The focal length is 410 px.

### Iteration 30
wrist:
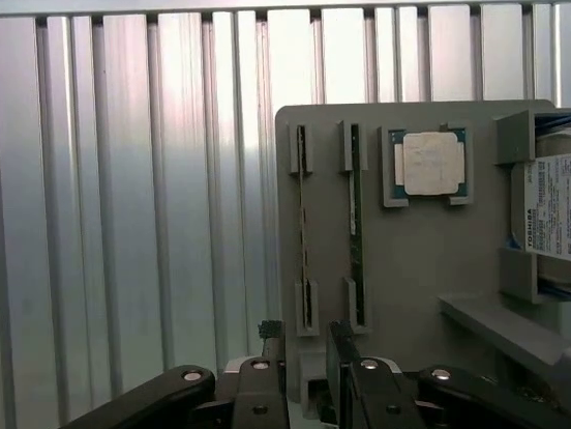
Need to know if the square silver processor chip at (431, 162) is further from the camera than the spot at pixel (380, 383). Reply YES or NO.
YES.
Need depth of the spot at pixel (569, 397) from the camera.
Roughly 17.1 centimeters.
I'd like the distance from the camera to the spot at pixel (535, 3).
Roughly 30.0 centimeters.
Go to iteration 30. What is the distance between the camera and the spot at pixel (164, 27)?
Roughly 29.3 centimeters.

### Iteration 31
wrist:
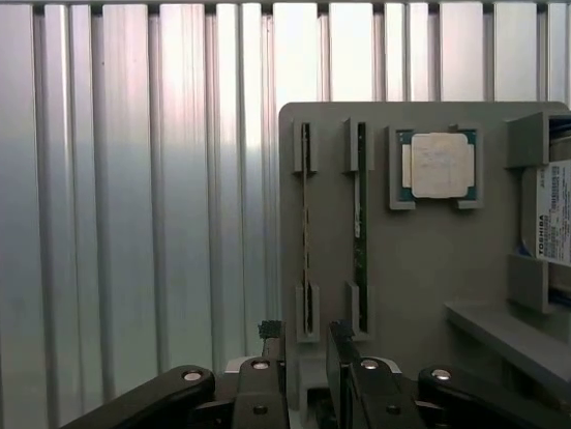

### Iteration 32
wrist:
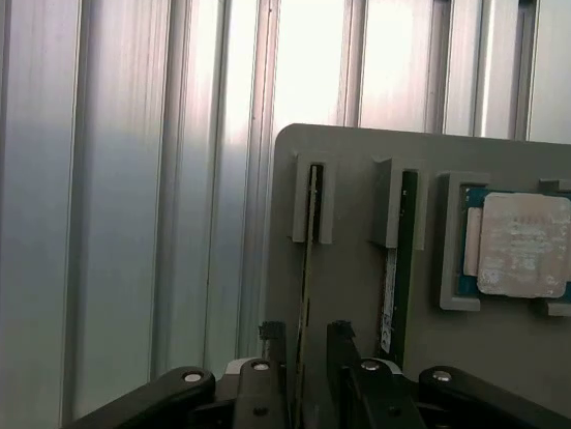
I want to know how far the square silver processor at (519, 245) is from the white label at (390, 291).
Roughly 5.7 centimeters.

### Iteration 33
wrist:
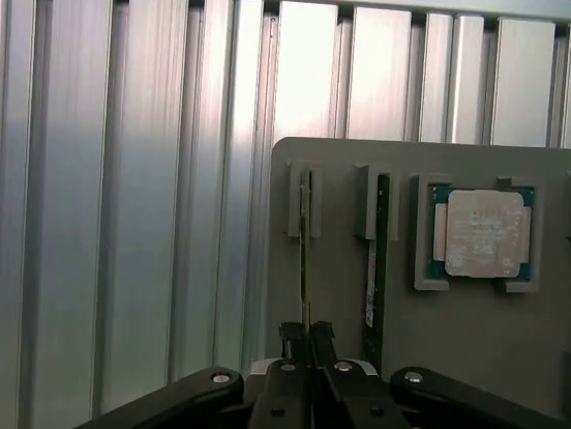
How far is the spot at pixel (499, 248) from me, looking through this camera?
Roughly 20.2 centimeters.
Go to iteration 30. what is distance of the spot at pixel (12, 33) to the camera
Roughly 29.1 centimeters.
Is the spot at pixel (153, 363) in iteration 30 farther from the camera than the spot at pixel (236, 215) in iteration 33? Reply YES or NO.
YES.
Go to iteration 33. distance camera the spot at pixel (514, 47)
Roughly 22.0 centimeters.
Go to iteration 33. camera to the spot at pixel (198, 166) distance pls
Roughly 21.8 centimeters.
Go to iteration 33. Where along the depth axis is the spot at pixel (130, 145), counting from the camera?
Roughly 21.6 centimeters.
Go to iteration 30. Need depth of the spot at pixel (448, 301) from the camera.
Roughly 29.2 centimeters.
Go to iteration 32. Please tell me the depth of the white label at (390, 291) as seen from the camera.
Roughly 17.1 centimeters.
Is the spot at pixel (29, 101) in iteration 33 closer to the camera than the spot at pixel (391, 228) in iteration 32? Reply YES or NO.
NO.
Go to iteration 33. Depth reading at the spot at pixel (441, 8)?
Roughly 21.7 centimeters.
